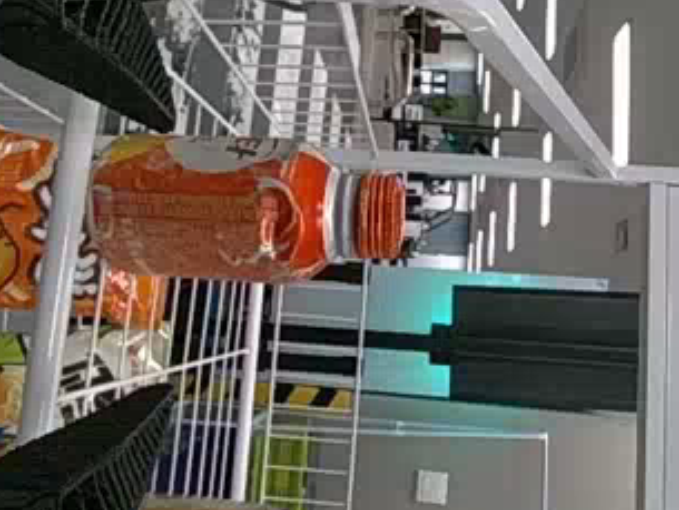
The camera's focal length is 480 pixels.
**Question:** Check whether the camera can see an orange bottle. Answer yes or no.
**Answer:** yes

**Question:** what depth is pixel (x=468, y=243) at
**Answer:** 8.20 meters

